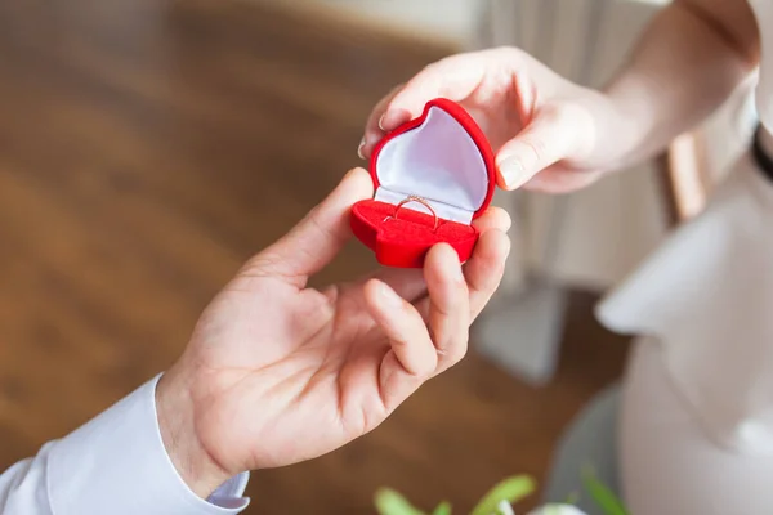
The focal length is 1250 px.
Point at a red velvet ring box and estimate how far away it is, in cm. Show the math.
Pixel: (432, 178)
Edges: (385, 264), (467, 112)
Apparent span = √((467 - 385)² + (264 - 112)²) = 173 px
Real span ≈ 7.2 cm
Distance = focal length · real span / apparent span = 1250 · 7.2 / 173 = 52.0 cm
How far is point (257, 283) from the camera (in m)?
0.517
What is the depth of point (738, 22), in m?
0.607
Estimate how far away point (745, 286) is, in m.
0.580
